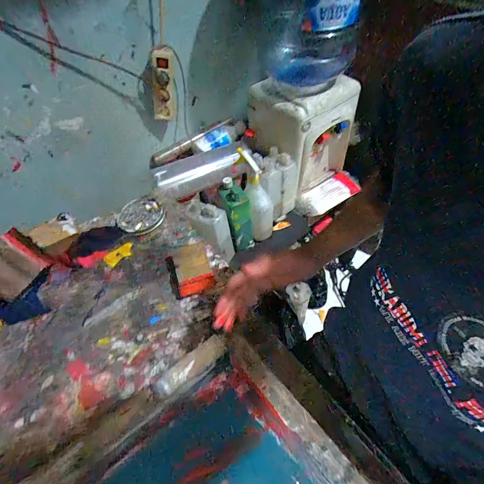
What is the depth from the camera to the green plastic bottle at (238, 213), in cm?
86.1
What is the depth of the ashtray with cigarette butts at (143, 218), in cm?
63.6
